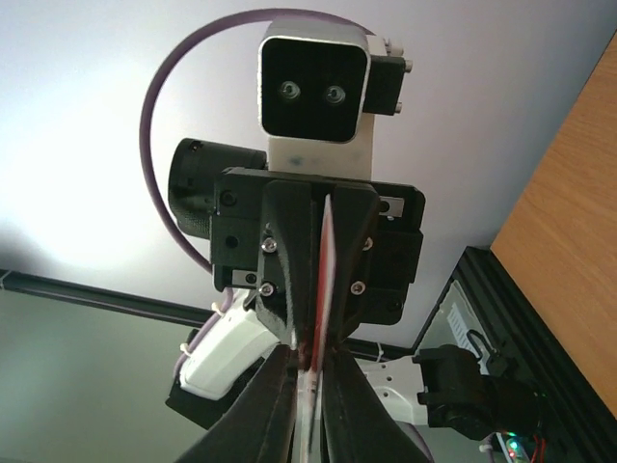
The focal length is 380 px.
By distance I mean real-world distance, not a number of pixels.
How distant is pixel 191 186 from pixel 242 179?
0.10m

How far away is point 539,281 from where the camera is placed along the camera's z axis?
0.49 metres

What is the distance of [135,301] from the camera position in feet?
2.71

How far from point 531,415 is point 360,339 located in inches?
17.59

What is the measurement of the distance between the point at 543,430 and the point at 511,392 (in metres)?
0.05

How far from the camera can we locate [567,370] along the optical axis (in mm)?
414

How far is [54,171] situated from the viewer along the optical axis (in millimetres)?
684

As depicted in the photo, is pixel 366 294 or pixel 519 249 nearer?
pixel 366 294

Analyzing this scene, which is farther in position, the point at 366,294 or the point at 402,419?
the point at 402,419

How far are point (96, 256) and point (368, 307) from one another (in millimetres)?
755

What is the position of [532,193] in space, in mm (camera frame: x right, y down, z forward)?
(322, -52, 537)

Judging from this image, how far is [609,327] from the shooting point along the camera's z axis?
0.38m

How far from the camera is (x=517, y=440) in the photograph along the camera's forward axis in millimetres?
445

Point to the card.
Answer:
(326, 259)

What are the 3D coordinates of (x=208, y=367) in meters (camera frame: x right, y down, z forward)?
(-0.104, 0.145, 0.395)

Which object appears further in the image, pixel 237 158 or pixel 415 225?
pixel 237 158

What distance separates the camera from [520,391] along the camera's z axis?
0.43m

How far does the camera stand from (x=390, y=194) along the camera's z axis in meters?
0.18
